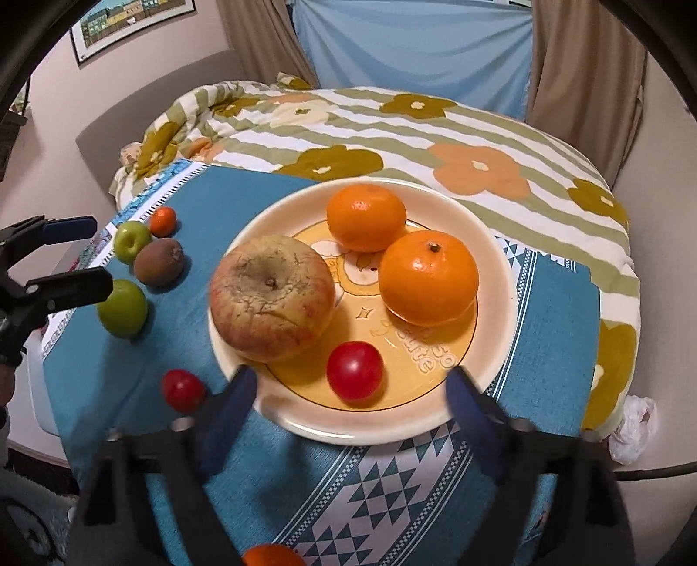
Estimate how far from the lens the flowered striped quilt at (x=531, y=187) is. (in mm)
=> roughly 513 mm
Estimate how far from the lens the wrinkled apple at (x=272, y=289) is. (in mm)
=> roughly 122 mm
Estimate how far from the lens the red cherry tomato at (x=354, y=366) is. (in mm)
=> roughly 127 mm
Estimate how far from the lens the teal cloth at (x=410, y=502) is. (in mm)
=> roughly 115 mm
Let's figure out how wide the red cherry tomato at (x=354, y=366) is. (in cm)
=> roughly 3 cm
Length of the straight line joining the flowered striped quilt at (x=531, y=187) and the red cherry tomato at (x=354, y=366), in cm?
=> roughly 67 cm
